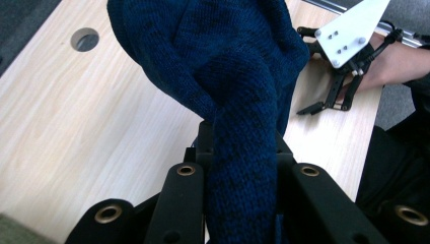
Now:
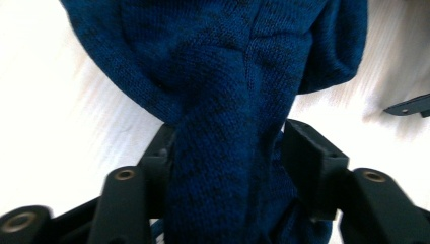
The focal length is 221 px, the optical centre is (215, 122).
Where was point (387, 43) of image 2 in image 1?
[301, 82]
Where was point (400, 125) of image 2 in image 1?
[306, 122]
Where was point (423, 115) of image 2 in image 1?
[312, 115]
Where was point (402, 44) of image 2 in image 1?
[308, 82]
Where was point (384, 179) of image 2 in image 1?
on the gripper
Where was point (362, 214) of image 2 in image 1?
on the gripper
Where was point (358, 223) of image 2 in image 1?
on the gripper
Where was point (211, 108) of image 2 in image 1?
moved
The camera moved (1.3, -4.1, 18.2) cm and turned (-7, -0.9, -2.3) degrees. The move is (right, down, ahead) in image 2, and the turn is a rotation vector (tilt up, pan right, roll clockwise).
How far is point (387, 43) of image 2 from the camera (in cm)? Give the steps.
Same point in image 1: (301, 82)
Lens distortion: small
With the camera's turn undone = (301, 82) rotated by (7, 0.9, 2.3) degrees = (310, 57)
Shift in x = 310 − 387 = -77 px
Pixels from centre = 310 − 215 = 95 px
Depth = (focal length × move right − pixels from centre × move ahead) ÷ shift = (221 × 1.3 − 95 × 18.2) ÷ (-77) = (287.3 − 1729) ÷ (-77) = -1441.7 ÷ (-77) = 18.7 cm
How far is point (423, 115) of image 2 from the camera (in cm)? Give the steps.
Same point in image 1: (312, 115)
Lens distortion: small
With the camera's turn undone = (312, 115) rotated by (7, 0.9, 2.3) degrees = (318, 92)
Shift in x = 318 − 423 = -105 px
Pixels from centre = 318 − 215 = 103 px
Depth = (focal length × move right − pixels from centre × move ahead) ÷ shift = (221 × 1.3 − 103 × 18.2) ÷ (-105) = (287.3 − 1874.6) ÷ (-105) = -1587.3 ÷ (-105) = 15.1 cm
